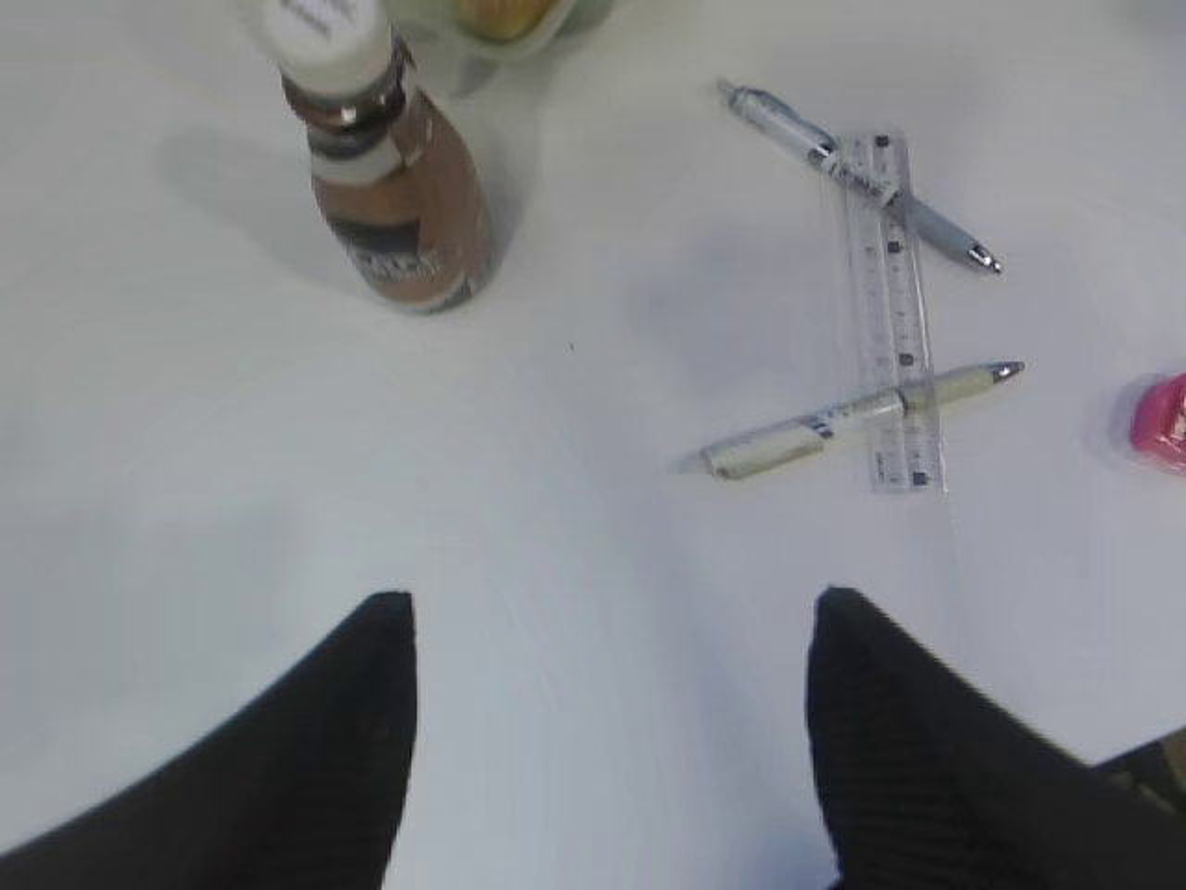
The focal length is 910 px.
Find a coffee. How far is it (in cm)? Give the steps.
Pixel: (390, 184)
Endpoints: (310, 167), (442, 113)
Apparent span = sqrt((442 - 310)**2 + (167 - 113)**2) = 143 px
Real span ~ 4.5 cm
Depth = focal length * real span / apparent span = 910 * 4.5 / 143 = 28.6 cm
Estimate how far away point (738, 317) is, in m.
0.39
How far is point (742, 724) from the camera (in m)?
0.35
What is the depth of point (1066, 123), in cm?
41.0
